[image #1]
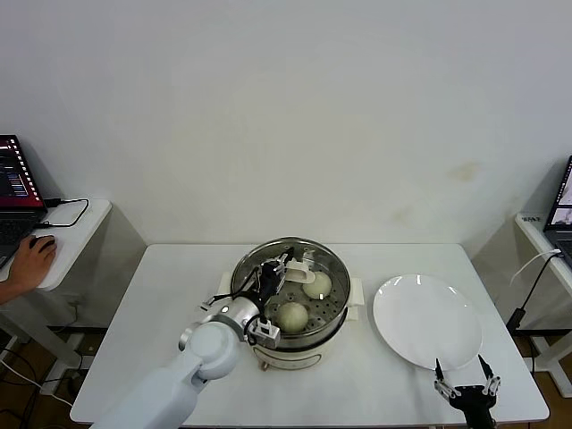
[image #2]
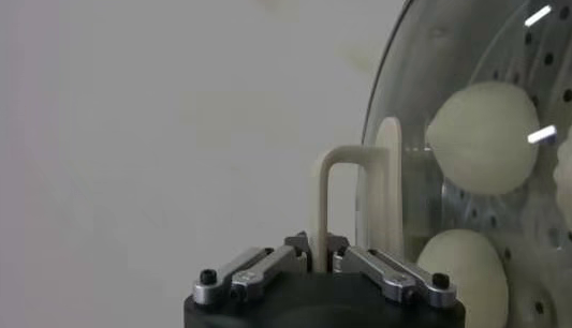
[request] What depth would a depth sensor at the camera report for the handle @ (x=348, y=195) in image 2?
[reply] 52.2 centimetres
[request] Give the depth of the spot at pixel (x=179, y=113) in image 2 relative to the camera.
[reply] 57.9 centimetres
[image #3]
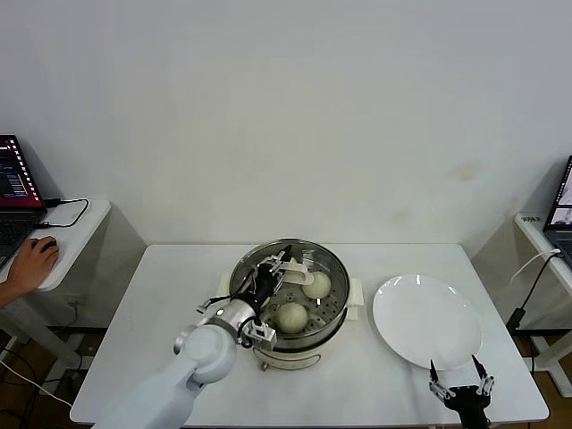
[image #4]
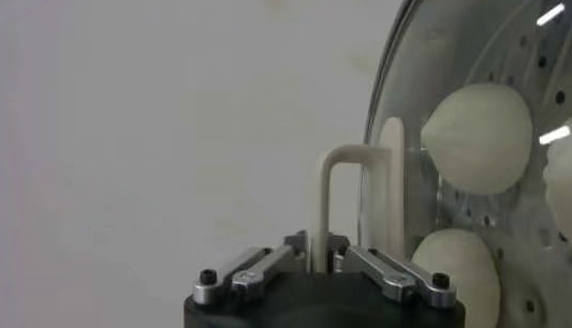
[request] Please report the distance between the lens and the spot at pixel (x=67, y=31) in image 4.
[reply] 63.1 centimetres
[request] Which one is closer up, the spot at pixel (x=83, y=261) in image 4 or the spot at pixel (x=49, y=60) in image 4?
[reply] the spot at pixel (x=83, y=261) in image 4
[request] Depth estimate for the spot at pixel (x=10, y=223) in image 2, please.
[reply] 50.6 centimetres
